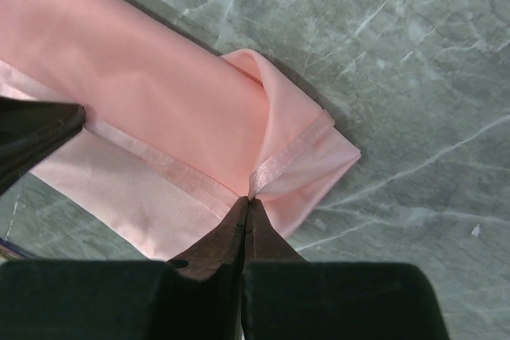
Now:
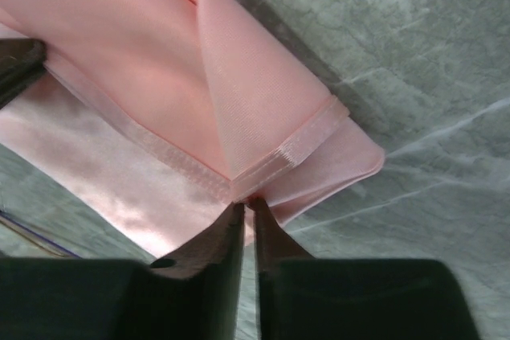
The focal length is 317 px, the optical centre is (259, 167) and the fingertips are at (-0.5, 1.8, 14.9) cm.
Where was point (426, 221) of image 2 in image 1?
[364, 248]
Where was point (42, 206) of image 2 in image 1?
[49, 234]
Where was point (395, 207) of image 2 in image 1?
[344, 238]
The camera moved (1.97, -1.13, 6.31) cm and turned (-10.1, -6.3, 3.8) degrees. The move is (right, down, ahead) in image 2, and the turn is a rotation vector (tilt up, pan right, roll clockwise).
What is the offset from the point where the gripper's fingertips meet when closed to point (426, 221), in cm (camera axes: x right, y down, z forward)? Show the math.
In image 1: (364, 248)
Lens distortion: small
Without the rotation = (364, 248) rotated by (10.1, 6.3, -3.8) degrees = (404, 184)
Parallax in y = 184 - 221 = -37 px
Pixels from centre = 184 - 167 = 17 px
Depth = (focal length * move down - pixels from centre * move ahead) / parallax = (317 * (-1.13) - 17 * 6.31) / (-37) = (-358.21 - 107.27) / (-37) = -465.48 / (-37) = 12.6 cm
Right of the camera = (x - centre x) * depth / focal length = (426 - 259) * 12.6 / 317 = 6.6 cm
Down from the camera = (y - centre y) * depth / focal length = (221 - 167) * 12.6 / 317 = 2.1 cm
From the fingertips = (right, down, depth) - fingertips = (6.6, 2.1, 12.6) - (-0.5, 1.8, 14.9) = (7.1, 0.3, -2.3) cm
If I closed now, would that point be between the fingertips? no
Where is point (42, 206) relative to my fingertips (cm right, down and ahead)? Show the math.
In image 1: (49, 234)
Lens distortion: small
Without the rotation = (49, 234) rotated by (10.1, 6.3, -3.8) degrees = (103, 186)
Parallax in x = 103 - 42 = 61 px
Pixels from centre = 103 - 259 = -156 px
Depth = (focal length * move right - pixels from centre * move ahead) / parallax = (317 * 1.97 - (-156) * 6.31) / 61 = (624.49 - (-984.36)) / 61 = 1608.85 / 61 = 26.4 cm
Right of the camera ~ -18.4 cm
Down from the camera ~ 3.3 cm
From the fingertips = (right, down, depth) - fingertips = (-18.4, 3.3, 26.4) - (-0.5, 1.8, 14.9) = (-17.9, 1.5, 11.5) cm
If I closed now, would that point be between the fingertips? no
